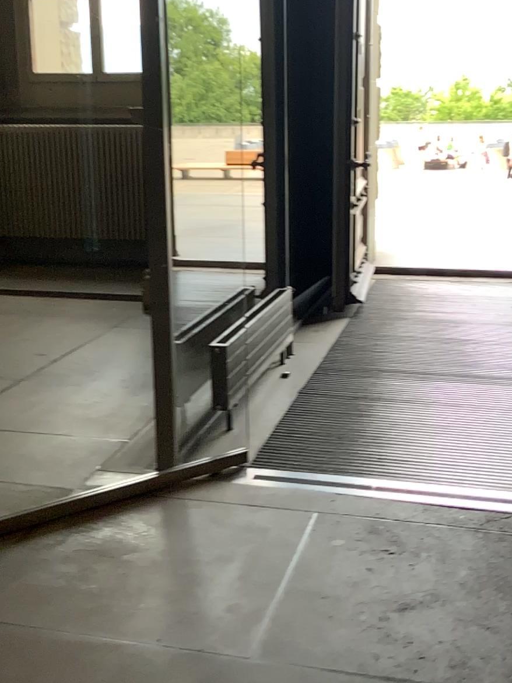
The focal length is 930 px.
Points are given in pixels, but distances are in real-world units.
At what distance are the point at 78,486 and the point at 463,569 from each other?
143cm

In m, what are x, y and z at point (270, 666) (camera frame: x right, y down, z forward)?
(0.04, 0.81, 2.38)

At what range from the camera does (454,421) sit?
402 centimetres

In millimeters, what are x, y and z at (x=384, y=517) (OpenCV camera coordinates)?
(433, 589, 3161)

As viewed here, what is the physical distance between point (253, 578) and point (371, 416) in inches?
57.3

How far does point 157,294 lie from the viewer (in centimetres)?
339

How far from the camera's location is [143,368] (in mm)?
4733

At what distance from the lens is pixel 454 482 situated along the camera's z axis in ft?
11.2

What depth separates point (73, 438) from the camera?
3.90 meters

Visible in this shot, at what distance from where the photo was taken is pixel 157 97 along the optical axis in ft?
10.5

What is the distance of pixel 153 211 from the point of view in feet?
10.9

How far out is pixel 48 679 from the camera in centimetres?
235

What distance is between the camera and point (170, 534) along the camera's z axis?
10.1 feet

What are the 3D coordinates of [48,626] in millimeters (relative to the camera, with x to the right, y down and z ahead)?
(-559, 765, 2570)
